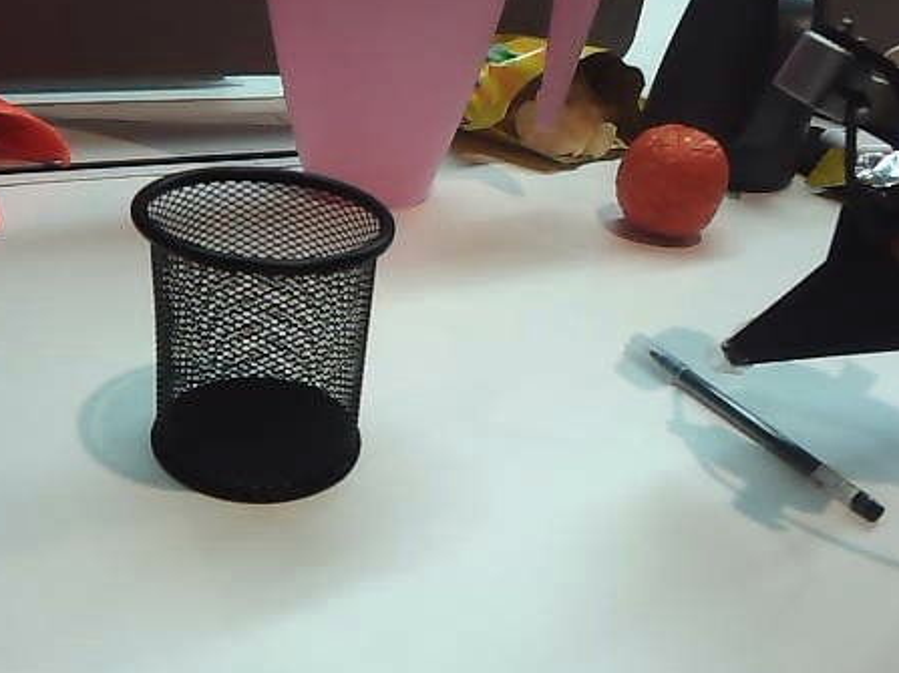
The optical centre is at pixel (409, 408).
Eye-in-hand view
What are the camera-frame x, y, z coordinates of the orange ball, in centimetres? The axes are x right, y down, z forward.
16.6, -14.6, 57.8
